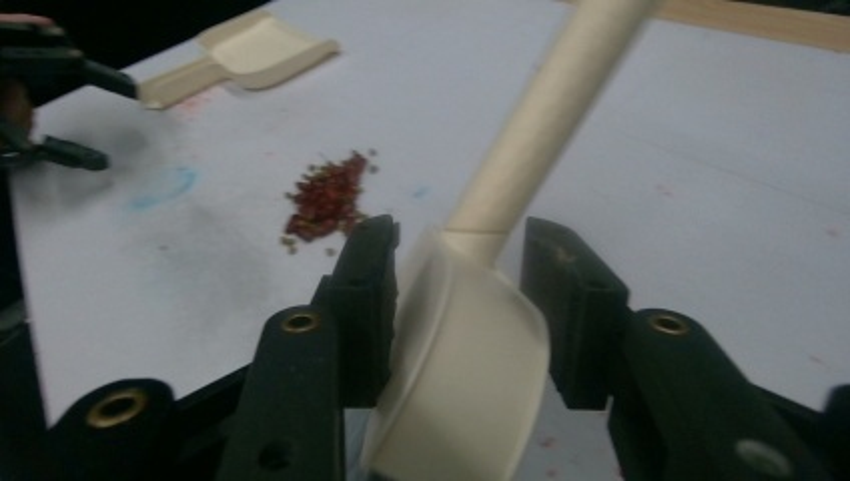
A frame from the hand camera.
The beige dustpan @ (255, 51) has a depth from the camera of 48.1 cm.
